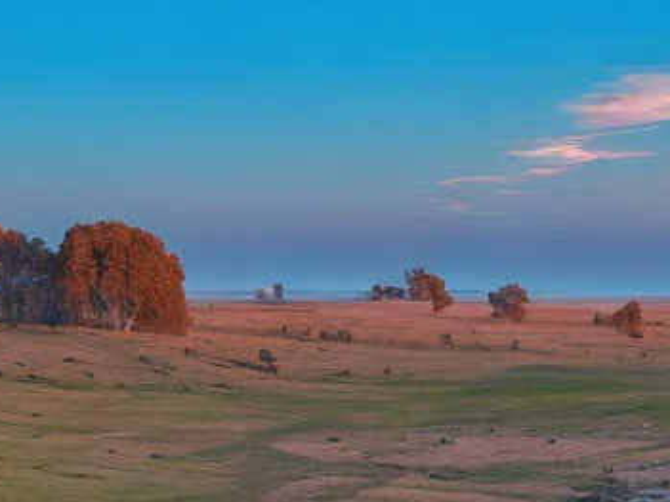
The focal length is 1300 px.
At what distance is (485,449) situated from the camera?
7383cm

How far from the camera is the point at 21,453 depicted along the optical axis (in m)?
61.8

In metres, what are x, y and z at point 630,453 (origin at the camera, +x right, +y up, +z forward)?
(16.41, -11.24, 71.07)

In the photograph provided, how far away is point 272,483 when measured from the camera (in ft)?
193

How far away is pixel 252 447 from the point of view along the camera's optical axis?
7239 centimetres

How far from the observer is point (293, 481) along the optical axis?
5926 cm

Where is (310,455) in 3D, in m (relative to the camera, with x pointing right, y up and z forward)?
(-1.37, -11.25, 70.48)

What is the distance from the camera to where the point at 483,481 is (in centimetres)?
6544

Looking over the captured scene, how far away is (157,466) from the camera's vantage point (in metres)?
62.9

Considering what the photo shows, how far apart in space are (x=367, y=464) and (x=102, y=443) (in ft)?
47.9

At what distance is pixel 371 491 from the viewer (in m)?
55.6

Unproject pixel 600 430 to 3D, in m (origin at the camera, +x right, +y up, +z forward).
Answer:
(16.37, -11.10, 79.19)

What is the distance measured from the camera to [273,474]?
6186cm
